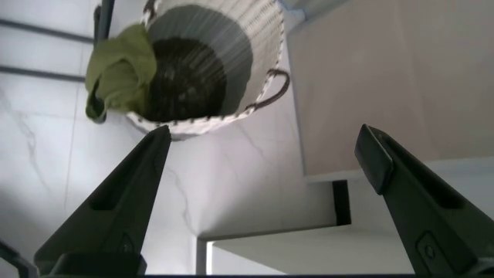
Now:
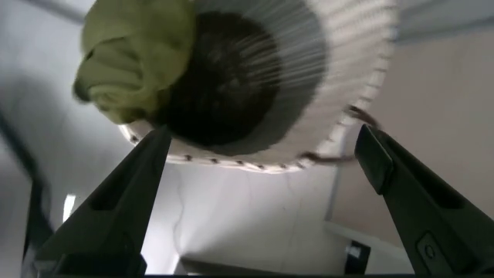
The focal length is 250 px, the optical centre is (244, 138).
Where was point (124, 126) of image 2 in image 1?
[132, 113]
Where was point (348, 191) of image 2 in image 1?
[313, 147]
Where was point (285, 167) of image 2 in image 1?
[237, 115]
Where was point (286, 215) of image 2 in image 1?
[271, 181]
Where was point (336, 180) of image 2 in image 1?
[301, 142]
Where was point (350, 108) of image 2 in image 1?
[270, 71]
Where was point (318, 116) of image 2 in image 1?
[255, 85]
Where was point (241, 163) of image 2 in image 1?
[208, 120]
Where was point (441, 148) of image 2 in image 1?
[361, 86]
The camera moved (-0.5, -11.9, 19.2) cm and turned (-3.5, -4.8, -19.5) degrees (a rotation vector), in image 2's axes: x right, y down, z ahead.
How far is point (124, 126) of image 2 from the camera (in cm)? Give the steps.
Match in image 1: (132, 113)
Lens distortion: small
With the camera's turn undone = (132, 113) rotated by (3.5, 4.8, 19.5) degrees = (172, 67)
Shift in y = 67 - 126 = -59 px
Pixels from centre = 67 - 138 = -71 px
Depth = (focal length * move down - pixels from centre * move ahead) / shift = (250 * (-11.9) - (-71) * 19.2) / (-59) = (-2975 - (-1363.2)) / (-59) = -1611.8 / (-59) = 27.3 cm
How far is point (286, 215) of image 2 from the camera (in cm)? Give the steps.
Match in image 1: (271, 181)
Lens distortion: small
With the camera's turn undone = (271, 181) rotated by (3.5, 4.8, 19.5) degrees = (278, 176)
Shift in y = 176 - 215 = -39 px
Pixels from centre = 176 - 138 = 38 px
Depth = (focal length * move down - pixels from centre * move ahead) / shift = (250 * (-11.9) - 38 * 19.2) / (-39) = (-2975 - 729.6) / (-39) = -3704.6 / (-39) = 95.0 cm
